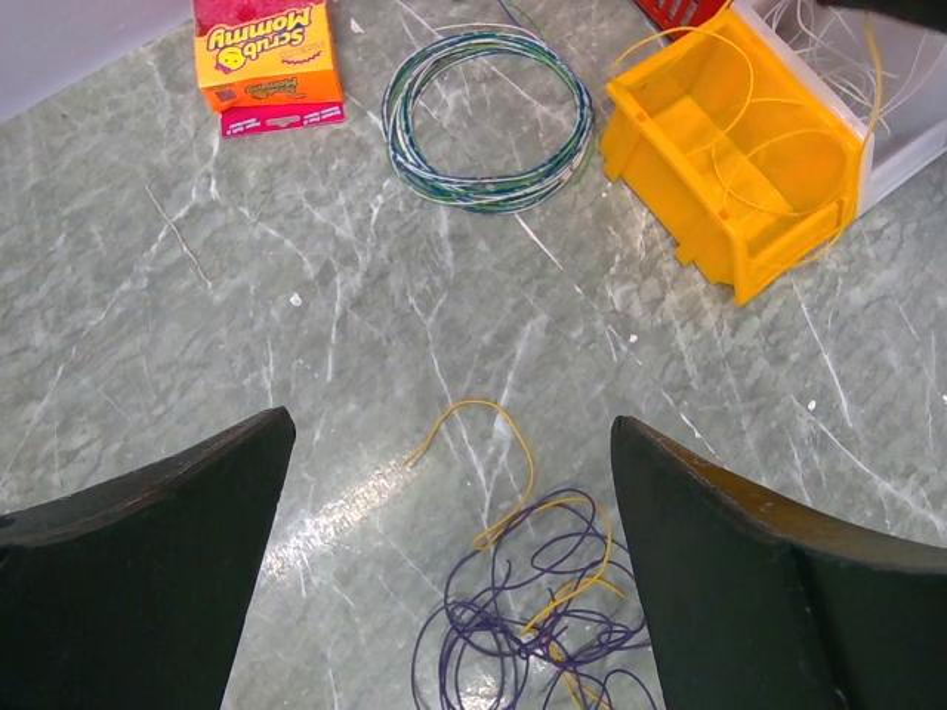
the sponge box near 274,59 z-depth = 0.44 m
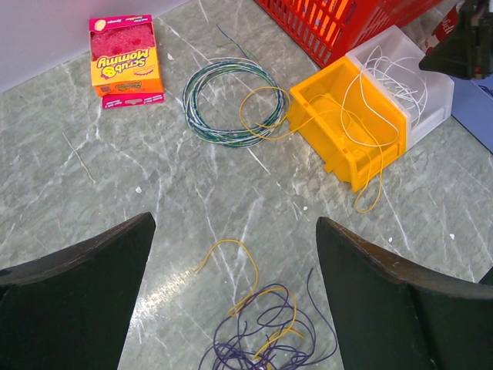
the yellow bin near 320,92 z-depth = 0.52 m
